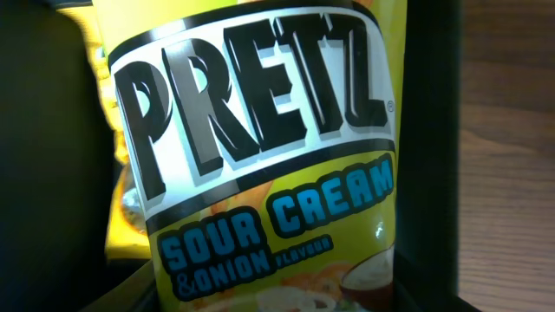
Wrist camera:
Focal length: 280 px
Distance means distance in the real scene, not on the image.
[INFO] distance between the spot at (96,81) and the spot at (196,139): 5.6 inches.
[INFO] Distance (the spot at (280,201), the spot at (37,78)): 5.9 inches.
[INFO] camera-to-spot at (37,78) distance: 5.5 inches.
